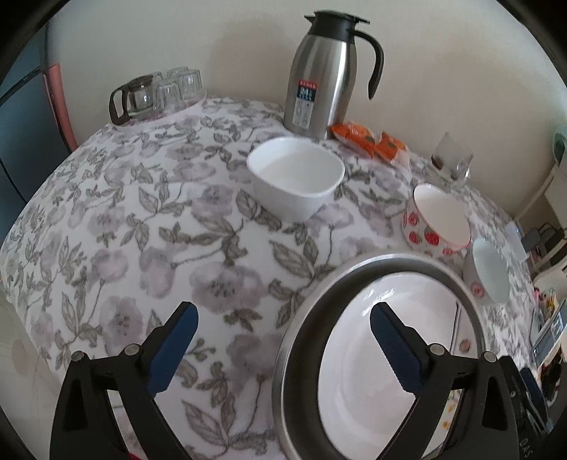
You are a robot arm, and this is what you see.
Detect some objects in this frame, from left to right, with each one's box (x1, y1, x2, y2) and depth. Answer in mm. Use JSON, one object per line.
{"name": "glass teapot", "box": [109, 74, 161, 125], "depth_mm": 348}
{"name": "clear drinking glass", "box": [155, 79, 184, 110], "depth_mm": 368}
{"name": "clear drinking glass", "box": [167, 66, 189, 79], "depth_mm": 392}
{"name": "clear drinking glass", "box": [176, 69, 202, 101], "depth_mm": 388}
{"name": "white bowl", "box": [247, 137, 345, 222], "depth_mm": 305}
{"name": "round metal tray", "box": [272, 251, 485, 460], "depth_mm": 141}
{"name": "orange snack packet", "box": [331, 122, 409, 169], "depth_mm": 360}
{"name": "strawberry print bowl", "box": [402, 183, 471, 258], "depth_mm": 237}
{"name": "clear drinking glass", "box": [427, 132, 473, 187], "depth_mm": 315}

